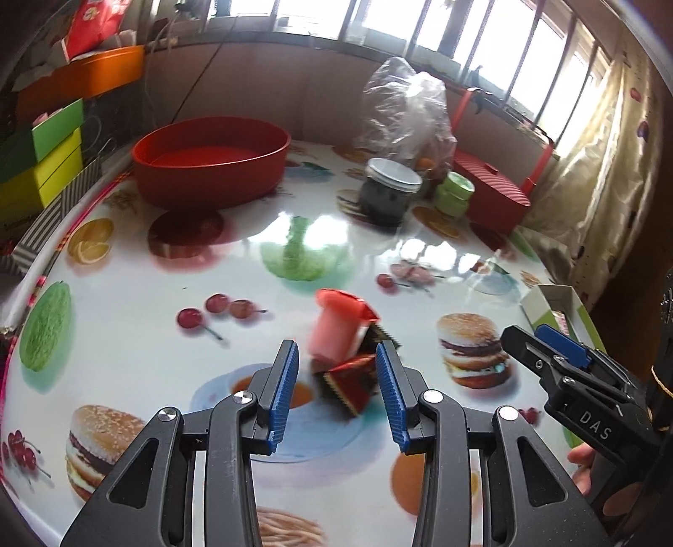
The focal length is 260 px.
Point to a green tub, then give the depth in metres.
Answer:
[454,194], 0.345 metres

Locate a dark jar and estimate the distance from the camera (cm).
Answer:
[389,192], 28.8 cm

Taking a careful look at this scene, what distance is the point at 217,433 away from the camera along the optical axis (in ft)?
0.193

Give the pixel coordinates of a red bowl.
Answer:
[210, 162]

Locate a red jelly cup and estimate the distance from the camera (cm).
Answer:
[338,326], 16.3 cm

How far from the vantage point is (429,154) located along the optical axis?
1.174 ft

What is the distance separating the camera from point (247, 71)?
1.144 feet

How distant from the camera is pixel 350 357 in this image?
6.50 inches

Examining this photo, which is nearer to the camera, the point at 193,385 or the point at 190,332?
the point at 193,385

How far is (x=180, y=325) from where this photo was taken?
163 millimetres

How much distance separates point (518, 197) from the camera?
37.5cm

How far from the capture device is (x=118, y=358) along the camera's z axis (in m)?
0.130

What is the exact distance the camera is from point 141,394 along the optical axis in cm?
12.2

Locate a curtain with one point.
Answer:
(597, 168)

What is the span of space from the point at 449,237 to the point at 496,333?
15.4 cm

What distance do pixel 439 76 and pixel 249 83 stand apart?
0.394 meters

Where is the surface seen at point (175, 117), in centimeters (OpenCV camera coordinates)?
(-32.3, -33.5, 36.9)

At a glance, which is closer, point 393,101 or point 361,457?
point 361,457

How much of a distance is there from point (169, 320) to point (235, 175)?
0.156m

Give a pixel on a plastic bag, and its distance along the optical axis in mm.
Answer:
(406, 110), 303 mm

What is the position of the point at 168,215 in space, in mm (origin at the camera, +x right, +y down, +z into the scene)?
(-181, -73, 232)

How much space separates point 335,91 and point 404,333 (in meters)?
0.464

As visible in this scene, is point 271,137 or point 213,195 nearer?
point 213,195
